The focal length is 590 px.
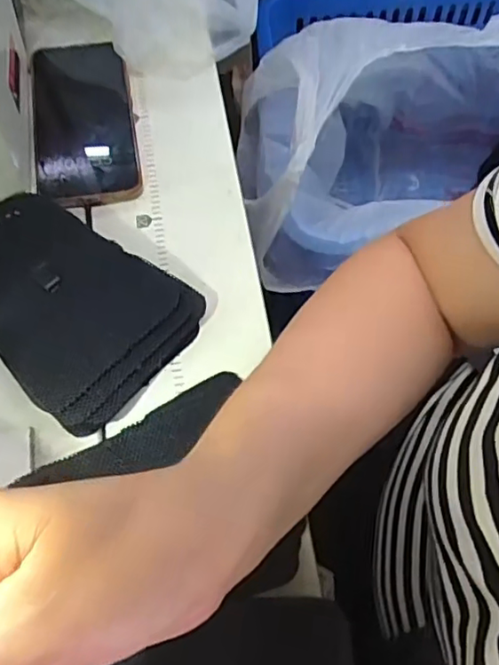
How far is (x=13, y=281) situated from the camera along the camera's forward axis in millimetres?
370

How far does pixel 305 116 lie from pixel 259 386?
0.41 meters

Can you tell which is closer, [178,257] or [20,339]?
[20,339]

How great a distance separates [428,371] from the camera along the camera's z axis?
0.30 m

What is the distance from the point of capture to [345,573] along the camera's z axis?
493 millimetres

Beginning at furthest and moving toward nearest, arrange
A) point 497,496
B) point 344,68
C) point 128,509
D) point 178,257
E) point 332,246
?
point 344,68
point 332,246
point 178,257
point 497,496
point 128,509

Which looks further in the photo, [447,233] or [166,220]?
[166,220]

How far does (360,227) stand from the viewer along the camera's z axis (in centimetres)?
61.8

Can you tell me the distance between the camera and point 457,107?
90.2 cm

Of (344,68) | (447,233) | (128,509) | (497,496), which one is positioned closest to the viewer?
(128,509)

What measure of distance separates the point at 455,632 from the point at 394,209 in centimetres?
49.0

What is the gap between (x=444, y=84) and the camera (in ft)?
2.72

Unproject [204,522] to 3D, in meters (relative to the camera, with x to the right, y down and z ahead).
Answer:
(-0.014, 0.058, 0.184)

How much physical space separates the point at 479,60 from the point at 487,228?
0.68 m

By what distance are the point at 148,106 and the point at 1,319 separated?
21.7cm

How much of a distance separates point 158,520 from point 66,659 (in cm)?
4.1

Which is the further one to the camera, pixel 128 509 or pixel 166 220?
pixel 166 220

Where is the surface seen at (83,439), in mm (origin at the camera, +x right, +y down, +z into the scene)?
(-101, 65, 363)

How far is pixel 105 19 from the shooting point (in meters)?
0.45

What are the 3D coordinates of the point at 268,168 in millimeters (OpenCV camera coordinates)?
(21, -177, 624)

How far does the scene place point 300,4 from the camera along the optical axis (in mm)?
764

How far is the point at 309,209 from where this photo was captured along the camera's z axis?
656mm

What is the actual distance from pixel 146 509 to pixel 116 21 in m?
0.41
